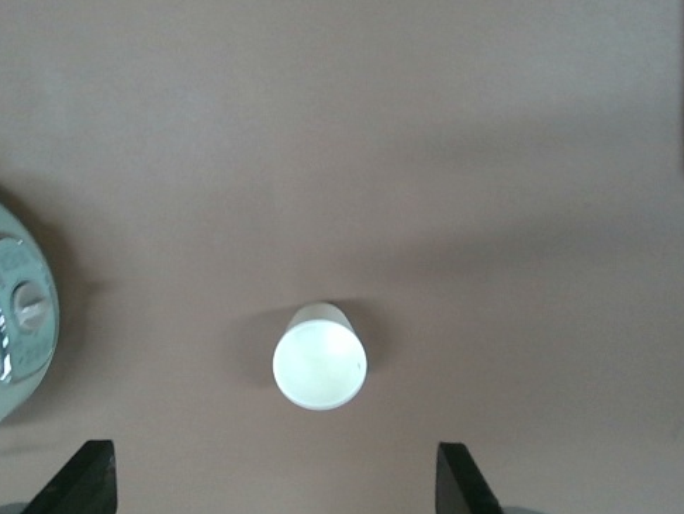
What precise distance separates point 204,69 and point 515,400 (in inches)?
17.00

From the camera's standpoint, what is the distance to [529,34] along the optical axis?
0.48 meters

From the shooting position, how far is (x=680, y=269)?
53.0 cm

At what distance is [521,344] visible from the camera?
0.54 meters

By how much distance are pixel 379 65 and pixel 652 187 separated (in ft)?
0.89

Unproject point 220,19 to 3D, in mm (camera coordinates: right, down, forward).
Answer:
(-104, -202, 460)

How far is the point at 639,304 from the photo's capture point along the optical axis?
536mm

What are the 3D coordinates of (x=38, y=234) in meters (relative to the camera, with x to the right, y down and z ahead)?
(-0.284, -0.021, 0.493)

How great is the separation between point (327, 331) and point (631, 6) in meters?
0.38

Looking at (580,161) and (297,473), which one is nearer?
(580,161)

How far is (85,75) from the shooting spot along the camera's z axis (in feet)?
1.52

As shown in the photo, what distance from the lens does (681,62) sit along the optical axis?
19.19 inches

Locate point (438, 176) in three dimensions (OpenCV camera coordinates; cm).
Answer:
(8.6, -7.2, 49.9)

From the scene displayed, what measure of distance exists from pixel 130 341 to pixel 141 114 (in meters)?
0.22

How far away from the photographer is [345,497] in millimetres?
569

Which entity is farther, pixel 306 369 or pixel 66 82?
pixel 66 82

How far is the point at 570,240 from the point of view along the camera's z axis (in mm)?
518

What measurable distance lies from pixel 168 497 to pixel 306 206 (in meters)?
0.34

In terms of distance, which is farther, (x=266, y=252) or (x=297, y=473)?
(x=297, y=473)

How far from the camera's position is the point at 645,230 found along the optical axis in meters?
0.52

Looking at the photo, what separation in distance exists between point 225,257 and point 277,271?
0.165 ft

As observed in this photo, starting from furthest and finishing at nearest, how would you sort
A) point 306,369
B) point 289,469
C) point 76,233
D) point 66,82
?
point 289,469, point 76,233, point 66,82, point 306,369

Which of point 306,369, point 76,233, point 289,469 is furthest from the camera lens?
point 289,469
